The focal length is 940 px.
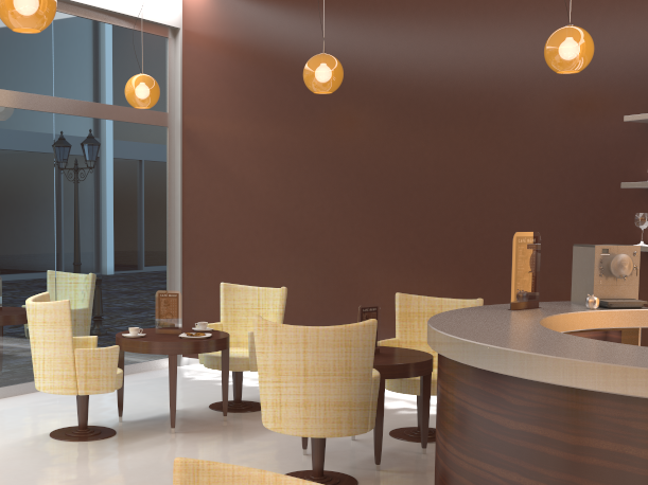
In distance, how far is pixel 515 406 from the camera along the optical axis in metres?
3.59

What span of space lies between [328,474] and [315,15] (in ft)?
15.5

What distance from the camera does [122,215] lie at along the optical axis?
913cm

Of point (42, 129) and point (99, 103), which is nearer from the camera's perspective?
point (42, 129)

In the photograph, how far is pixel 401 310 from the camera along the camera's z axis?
716cm

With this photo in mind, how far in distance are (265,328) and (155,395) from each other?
10.6 feet

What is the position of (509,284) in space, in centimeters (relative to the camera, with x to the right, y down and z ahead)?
(147, 34, 762)

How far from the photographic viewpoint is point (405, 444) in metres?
6.58

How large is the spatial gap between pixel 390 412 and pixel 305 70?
2.82 metres

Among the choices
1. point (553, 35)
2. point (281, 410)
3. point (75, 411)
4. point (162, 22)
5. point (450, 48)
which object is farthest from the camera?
point (162, 22)

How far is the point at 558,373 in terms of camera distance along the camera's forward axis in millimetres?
3358

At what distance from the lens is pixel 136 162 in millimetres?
9282

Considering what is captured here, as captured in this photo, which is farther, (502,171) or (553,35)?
(502,171)

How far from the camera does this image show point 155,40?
31.2ft

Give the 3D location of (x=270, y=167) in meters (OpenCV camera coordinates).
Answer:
(-0.52, -0.72, 9.15)

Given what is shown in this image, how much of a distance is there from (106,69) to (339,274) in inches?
116

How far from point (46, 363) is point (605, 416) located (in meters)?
4.20

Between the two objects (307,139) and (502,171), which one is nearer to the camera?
(502,171)

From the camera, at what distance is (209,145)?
956 centimetres

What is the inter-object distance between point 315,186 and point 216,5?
2.17 metres

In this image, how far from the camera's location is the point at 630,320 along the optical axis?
520cm

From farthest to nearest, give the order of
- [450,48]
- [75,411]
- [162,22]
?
[162,22]
[450,48]
[75,411]

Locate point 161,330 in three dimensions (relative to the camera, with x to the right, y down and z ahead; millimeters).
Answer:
(-1250, 681, 7157)
